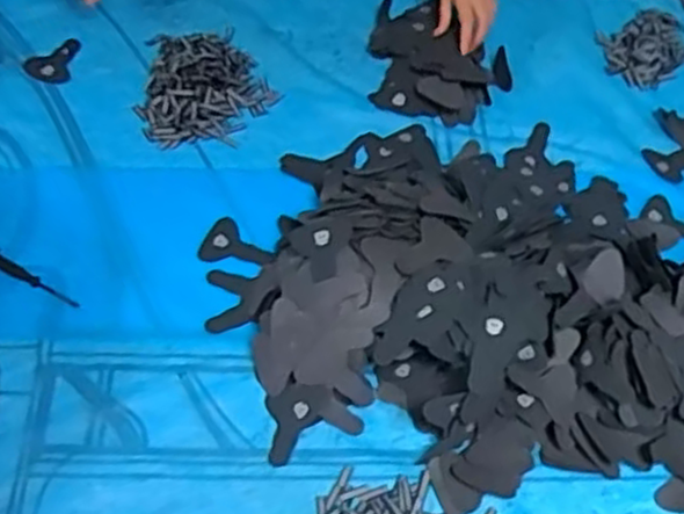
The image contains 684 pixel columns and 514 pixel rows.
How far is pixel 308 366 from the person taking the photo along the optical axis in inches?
39.08

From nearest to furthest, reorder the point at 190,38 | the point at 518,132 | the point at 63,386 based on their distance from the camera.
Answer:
the point at 63,386, the point at 518,132, the point at 190,38

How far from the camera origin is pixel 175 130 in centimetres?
133.4

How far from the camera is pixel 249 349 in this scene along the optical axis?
1.043 meters

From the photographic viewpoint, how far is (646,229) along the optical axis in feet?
3.835

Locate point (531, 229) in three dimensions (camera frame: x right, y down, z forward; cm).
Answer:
(23.7, -3.3, 106.1)

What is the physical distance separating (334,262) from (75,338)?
1.177ft

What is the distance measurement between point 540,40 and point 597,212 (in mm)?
392

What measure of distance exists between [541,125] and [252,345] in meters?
0.590

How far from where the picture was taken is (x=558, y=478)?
0.945m

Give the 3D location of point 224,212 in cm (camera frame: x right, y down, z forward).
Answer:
(-16.5, -6.1, 119.2)

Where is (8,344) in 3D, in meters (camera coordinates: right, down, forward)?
(-0.428, 0.112, 1.073)

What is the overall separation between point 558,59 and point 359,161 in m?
0.408

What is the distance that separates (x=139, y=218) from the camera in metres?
1.199

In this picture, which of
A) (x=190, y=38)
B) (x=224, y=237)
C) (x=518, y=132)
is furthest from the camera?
(x=190, y=38)

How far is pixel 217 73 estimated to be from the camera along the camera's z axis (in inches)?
54.65

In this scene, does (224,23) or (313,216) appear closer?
(313,216)

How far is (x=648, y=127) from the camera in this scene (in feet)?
4.362

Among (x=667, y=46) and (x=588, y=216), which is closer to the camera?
(x=588, y=216)

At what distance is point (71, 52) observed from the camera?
1.491 m

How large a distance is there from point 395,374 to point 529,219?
10.38 inches

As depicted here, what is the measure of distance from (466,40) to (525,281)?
495 mm

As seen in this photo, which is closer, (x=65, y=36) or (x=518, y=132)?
(x=518, y=132)
